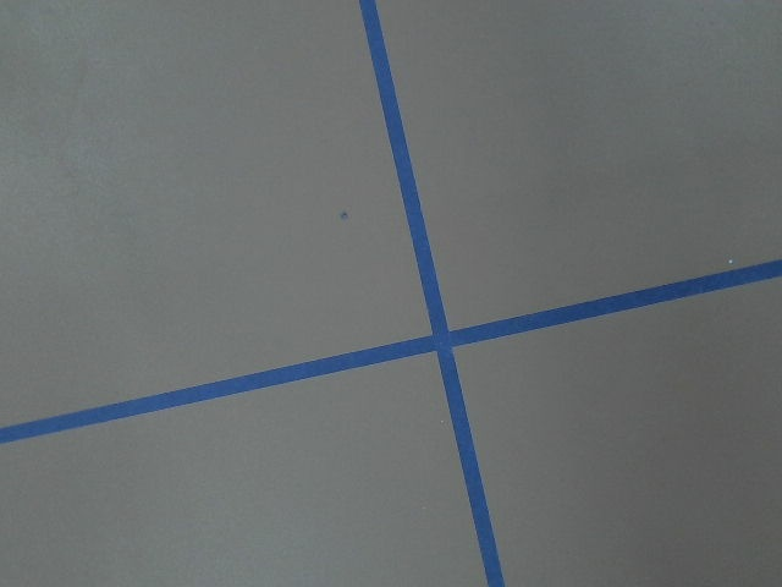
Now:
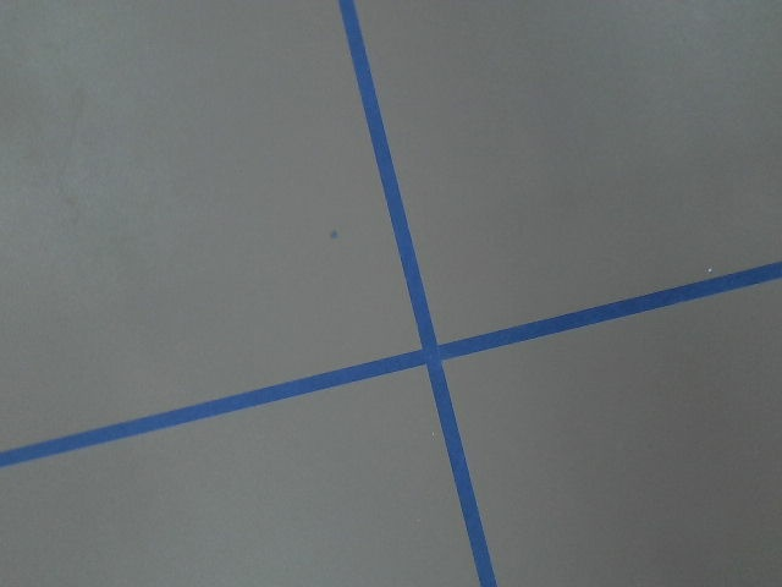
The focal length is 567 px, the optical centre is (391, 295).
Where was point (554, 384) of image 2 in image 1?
[566, 374]
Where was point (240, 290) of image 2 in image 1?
[246, 270]
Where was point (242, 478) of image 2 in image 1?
[245, 463]
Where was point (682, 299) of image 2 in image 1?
[700, 290]
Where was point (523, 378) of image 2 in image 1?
[535, 367]
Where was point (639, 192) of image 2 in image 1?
[660, 179]
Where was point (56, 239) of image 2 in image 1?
[56, 212]
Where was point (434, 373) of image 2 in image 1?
[444, 360]
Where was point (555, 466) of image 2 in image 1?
[565, 457]
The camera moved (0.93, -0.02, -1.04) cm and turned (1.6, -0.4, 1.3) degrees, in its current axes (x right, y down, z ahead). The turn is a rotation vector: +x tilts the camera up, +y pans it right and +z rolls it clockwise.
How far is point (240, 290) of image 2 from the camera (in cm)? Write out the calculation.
In image 1: (246, 270)
Lens distortion: small
With the camera's turn undone = (246, 270) rotated by (-1.6, 0.4, -1.3) degrees = (250, 289)
Parallax in x = 250 - 240 = 10 px
Pixels from centre = 250 - 391 = -141 px
Depth = (focal length · move right - pixels from centre · move ahead) / parallax = (567 · 0.93 - (-141) · (-1.04)) / 10 = (527.31 - 146.64) / 10 = 380.67 / 10 = 38.1 cm
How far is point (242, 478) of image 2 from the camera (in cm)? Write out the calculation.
In image 1: (245, 463)
Lens distortion: small
With the camera's turn undone = (245, 463) rotated by (-1.6, 0.4, -1.3) degrees = (252, 483)
Parallax in x = 252 - 242 = 10 px
Pixels from centre = 252 - 391 = -139 px
Depth = (focal length · move right - pixels from centre · move ahead) / parallax = (567 · 0.93 - (-139) · (-1.04)) / 10 = (527.31 - 144.56) / 10 = 382.75 / 10 = 38.3 cm
